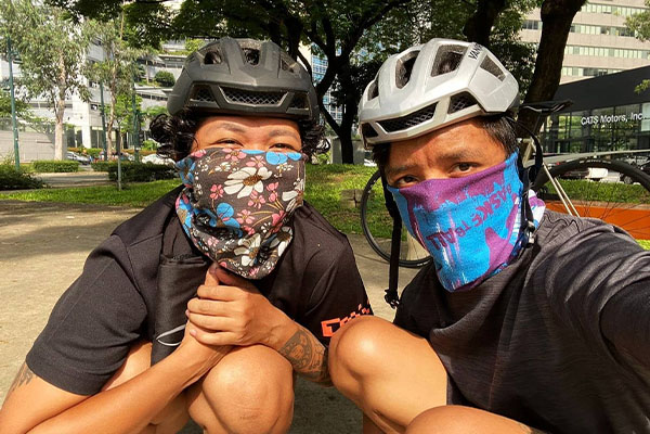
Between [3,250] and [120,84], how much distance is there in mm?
41399

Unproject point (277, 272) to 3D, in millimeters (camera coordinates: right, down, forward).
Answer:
(-168, 198, 1769)

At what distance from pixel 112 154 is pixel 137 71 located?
793 centimetres

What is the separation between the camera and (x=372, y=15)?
44.7 feet

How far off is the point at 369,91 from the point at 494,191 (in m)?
0.58

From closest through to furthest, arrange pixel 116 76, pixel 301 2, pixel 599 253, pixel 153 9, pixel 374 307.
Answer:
pixel 599 253 → pixel 374 307 → pixel 301 2 → pixel 153 9 → pixel 116 76

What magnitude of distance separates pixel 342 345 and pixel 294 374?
1.08 feet

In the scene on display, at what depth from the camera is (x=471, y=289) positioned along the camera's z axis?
1.45m

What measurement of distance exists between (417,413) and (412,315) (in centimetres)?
33

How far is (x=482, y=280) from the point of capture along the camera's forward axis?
1.42m

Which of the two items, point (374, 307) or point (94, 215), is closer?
point (374, 307)

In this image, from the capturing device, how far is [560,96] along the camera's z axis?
108ft

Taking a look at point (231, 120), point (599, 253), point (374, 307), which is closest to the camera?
point (599, 253)

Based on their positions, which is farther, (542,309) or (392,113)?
(392,113)

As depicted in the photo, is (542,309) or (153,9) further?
(153,9)

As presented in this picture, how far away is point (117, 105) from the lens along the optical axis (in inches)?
1993

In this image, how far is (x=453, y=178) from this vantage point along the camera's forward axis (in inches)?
56.1

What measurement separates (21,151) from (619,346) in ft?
141

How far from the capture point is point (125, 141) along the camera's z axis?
62.6 metres

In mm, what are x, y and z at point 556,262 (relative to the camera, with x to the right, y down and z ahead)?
(560, 109, 1204)

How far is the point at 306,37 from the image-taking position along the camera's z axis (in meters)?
17.1

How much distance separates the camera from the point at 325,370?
184 cm

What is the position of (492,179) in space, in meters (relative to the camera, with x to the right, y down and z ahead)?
(0.48, -0.11, 1.42)
